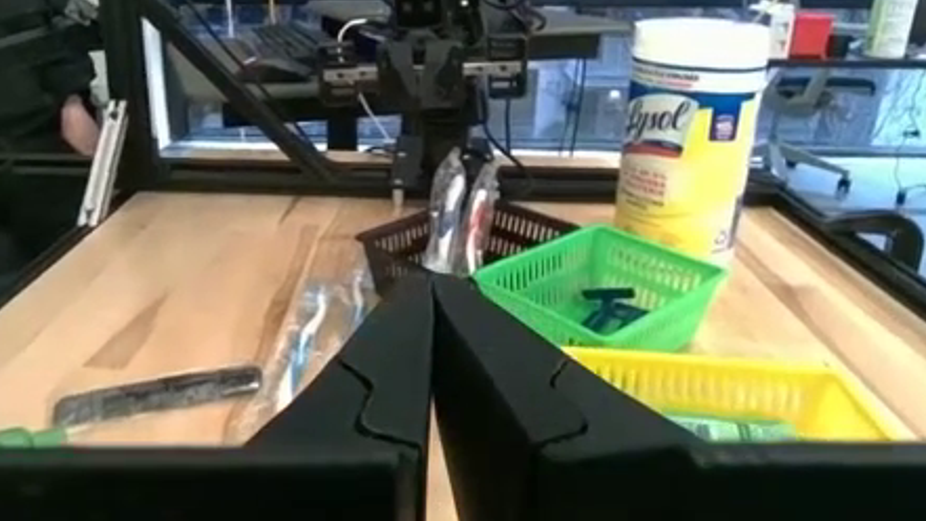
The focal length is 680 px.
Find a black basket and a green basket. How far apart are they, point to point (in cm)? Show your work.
Black basket: at (523, 230), depth ≈ 60.6 cm
Green basket: at (599, 257), depth ≈ 56.1 cm
Gap in the image plane ≈ 5.6 cm
Depth gap = 60.6 - 56.1 = 4.5 cm
Straight-line distance = √(gap in the image plane² + depth gap²) = √(5.6² + 4.5²) = 7.2 cm
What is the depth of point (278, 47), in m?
1.246
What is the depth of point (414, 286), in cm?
9.9
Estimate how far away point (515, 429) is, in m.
0.062
